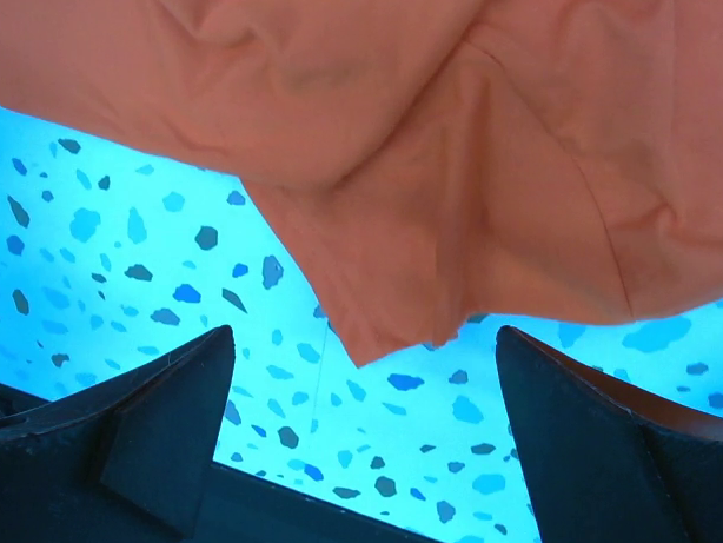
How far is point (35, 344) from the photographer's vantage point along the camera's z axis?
1.081ft

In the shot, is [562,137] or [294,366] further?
[294,366]

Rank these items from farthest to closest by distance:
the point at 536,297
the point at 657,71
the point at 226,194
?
the point at 226,194 > the point at 536,297 > the point at 657,71

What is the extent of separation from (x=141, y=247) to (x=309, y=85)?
0.138 m

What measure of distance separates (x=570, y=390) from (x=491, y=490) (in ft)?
0.689

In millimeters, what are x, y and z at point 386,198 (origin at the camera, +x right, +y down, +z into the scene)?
(12, -33, 212)

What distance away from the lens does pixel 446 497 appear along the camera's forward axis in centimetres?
28.4

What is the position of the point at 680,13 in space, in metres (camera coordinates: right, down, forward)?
(0.108, -0.087, 0.155)

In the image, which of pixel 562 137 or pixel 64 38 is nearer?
pixel 562 137

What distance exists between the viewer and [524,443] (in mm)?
122

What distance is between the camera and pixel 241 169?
225 millimetres

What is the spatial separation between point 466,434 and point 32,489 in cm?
23.2

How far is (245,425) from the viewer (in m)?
0.306

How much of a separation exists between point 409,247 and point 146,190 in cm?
14.2

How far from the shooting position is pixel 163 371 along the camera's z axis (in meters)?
0.104

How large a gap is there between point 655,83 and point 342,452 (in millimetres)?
253

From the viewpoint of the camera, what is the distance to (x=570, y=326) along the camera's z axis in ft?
0.702

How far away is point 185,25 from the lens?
0.203 metres

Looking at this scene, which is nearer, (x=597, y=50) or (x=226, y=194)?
(x=597, y=50)

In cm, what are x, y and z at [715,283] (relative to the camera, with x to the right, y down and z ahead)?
(14.7, 0.5, 18.8)

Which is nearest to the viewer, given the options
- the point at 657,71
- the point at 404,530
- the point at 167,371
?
the point at 167,371

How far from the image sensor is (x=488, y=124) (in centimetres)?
18.7
